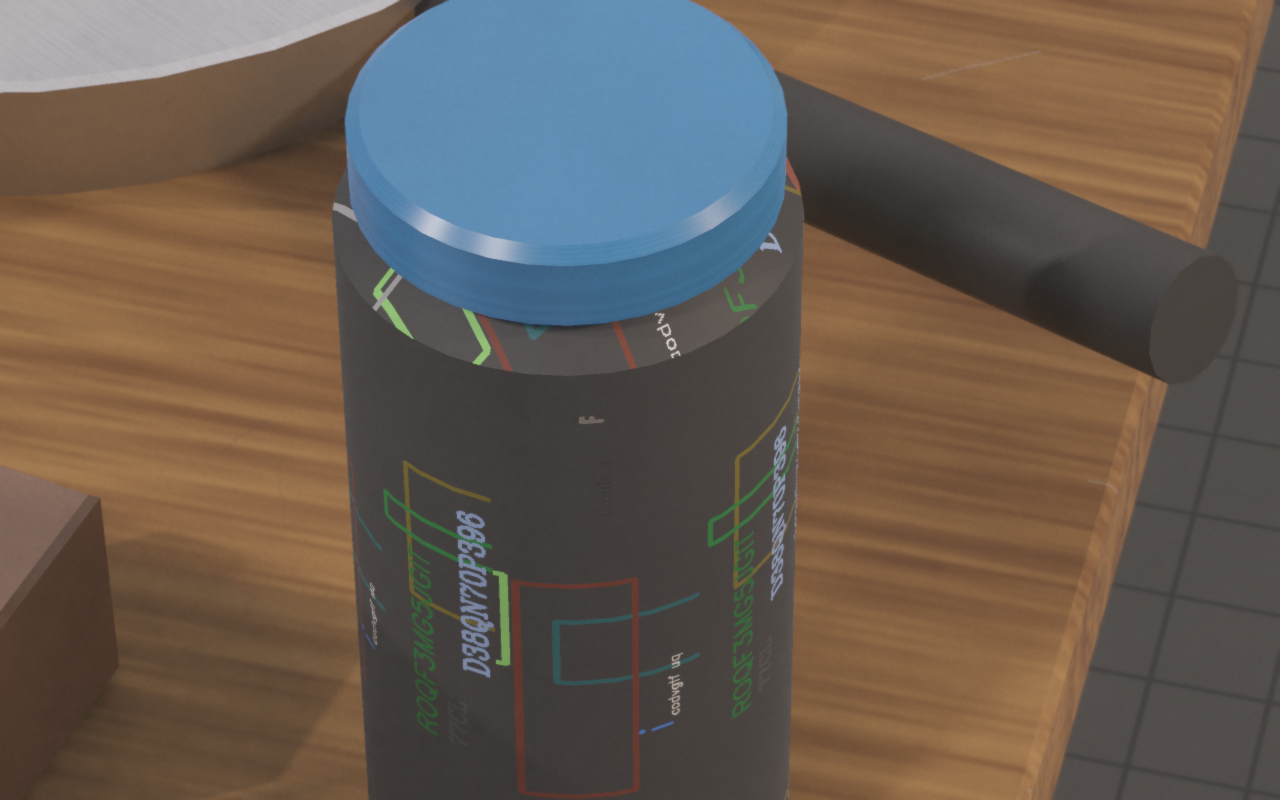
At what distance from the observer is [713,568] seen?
71.8cm

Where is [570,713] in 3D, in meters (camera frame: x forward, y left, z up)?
(0.729, 0.010, -0.046)

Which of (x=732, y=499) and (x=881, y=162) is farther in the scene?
(x=881, y=162)

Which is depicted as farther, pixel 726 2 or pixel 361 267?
pixel 726 2

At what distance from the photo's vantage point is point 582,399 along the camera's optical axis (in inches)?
26.94

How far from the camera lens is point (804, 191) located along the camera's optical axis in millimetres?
825

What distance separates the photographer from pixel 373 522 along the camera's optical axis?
0.72 m

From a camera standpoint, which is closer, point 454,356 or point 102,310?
point 454,356

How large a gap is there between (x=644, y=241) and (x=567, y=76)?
36mm

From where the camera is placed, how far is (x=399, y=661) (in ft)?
2.42

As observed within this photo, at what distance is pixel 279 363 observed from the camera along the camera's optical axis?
87.3 centimetres

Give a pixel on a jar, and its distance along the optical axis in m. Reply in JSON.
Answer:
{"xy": [571, 403], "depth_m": 0.685}

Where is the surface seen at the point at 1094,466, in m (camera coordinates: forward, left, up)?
(0.853, -0.078, -0.011)

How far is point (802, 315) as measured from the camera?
88.1 centimetres

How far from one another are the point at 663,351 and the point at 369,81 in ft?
0.19

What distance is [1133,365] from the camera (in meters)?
0.79

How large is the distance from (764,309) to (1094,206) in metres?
0.12

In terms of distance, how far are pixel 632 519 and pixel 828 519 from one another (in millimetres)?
146
